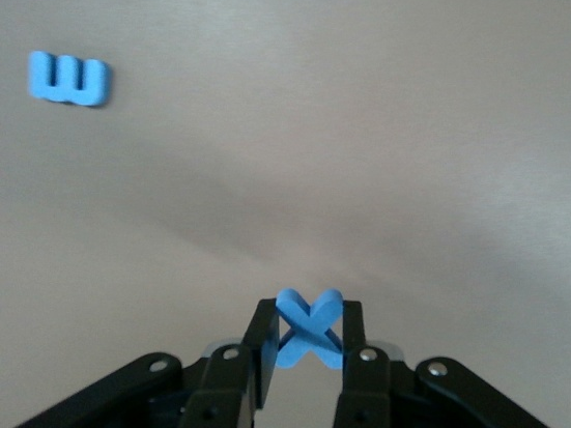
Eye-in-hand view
(1) Am I right that the loose blue letter at x=67, y=79 is wider than 0.5 in?
Solution: Yes
(2) Checking: how far is the loose blue letter at x=67, y=79 from my camera right now in inches?
Solution: About 8.1 in
